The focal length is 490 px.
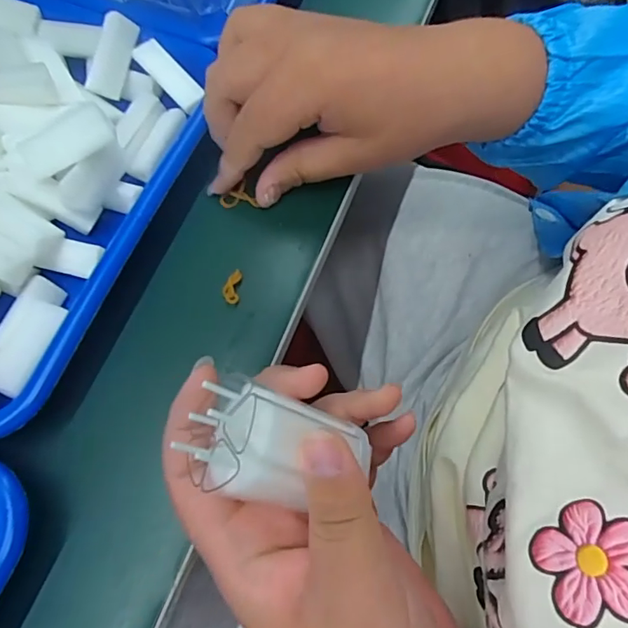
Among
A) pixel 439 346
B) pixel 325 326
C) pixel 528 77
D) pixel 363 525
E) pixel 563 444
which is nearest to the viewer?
pixel 363 525

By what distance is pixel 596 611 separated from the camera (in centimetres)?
14.6

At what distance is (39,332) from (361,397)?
0.154 meters

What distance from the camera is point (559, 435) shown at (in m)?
0.181

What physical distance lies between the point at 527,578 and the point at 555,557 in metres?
0.011

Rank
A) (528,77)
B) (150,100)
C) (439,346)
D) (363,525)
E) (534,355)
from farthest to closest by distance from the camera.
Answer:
(439,346), (150,100), (528,77), (534,355), (363,525)

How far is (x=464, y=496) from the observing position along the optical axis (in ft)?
0.868

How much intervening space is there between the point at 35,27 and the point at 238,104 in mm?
153

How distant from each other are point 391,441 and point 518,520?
61mm

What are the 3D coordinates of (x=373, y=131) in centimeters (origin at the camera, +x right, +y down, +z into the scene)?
(3.0, -9.1, 24.6)

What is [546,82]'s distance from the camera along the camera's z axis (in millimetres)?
263

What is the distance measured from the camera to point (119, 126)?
287 mm

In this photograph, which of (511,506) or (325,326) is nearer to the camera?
(511,506)

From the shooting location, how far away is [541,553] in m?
0.161

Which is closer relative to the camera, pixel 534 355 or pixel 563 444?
pixel 563 444

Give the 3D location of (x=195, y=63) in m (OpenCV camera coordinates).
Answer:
(-0.071, -0.149, 0.293)

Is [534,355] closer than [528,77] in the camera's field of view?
Yes

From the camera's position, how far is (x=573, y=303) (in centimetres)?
19.1

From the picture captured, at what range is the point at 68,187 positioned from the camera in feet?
0.800

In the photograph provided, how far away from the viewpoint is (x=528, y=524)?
0.549 ft

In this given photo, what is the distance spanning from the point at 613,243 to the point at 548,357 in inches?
1.92

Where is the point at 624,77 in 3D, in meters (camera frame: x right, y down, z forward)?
(0.169, -0.128, 0.267)
